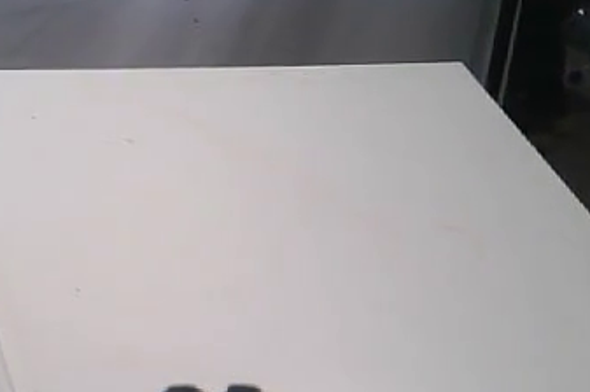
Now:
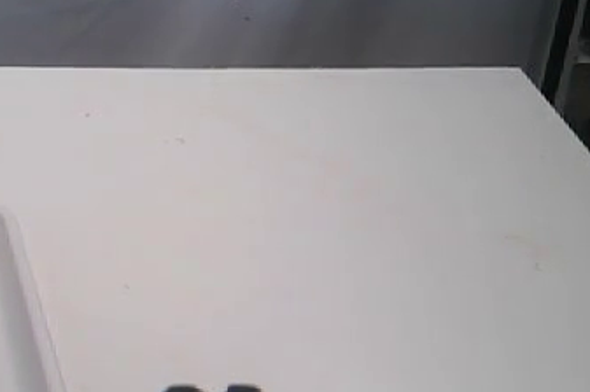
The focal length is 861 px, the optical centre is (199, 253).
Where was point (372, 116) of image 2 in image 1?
[318, 113]
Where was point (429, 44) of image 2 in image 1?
[375, 41]
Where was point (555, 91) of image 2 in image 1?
[500, 85]
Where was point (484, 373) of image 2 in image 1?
[432, 363]
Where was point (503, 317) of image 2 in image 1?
[450, 307]
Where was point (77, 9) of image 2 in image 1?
[23, 11]
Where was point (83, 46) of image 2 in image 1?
[30, 48]
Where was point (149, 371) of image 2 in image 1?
[102, 373]
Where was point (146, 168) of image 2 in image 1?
[95, 170]
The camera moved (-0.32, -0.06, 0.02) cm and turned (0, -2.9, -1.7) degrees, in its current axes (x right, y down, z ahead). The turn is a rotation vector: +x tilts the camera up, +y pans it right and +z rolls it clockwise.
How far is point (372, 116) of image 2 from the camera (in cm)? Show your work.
Match in image 1: (318, 113)
Lens distortion: small
Corrected for the turn = (318, 113) rotated by (0, 2.9, 1.7) degrees = (367, 116)
Parallax in x = 367 - 372 = -5 px, too small to triangulate
Estimated depth ≈ 62.8 cm
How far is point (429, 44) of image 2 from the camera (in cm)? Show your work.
Match in image 1: (375, 41)
Lens distortion: small
Corrected for the turn = (375, 41) rotated by (0, 2.9, 1.7) degrees = (427, 44)
Parallax in x = 427 - 429 = -2 px, too small to triangulate
Estimated depth ≈ 125.6 cm
